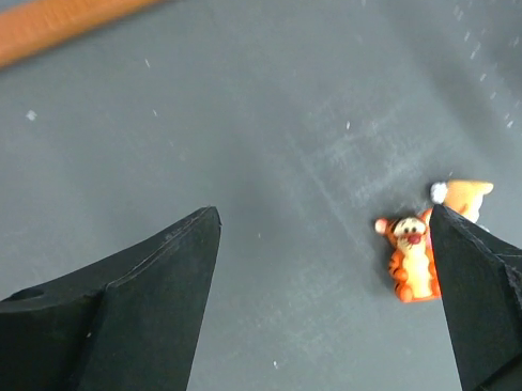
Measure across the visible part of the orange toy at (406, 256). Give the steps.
Physical span ≈ 4.5 cm
Edges: (402, 218), (412, 302)
Span in the image = √((412 - 402)² + (302 - 218)²) = 85 px
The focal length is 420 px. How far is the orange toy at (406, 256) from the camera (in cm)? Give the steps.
Distance from the camera = focal length × physical span / span in the image = 420 × 4.5 / 85 = 22.2 cm
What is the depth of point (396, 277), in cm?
23.2
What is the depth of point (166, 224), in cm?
22.3
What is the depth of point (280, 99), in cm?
24.1
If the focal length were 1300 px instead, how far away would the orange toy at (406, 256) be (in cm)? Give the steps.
Distance from the camera = focal length × physical span / span in the image = 1300 × 4.5 / 85 = 68.8 cm
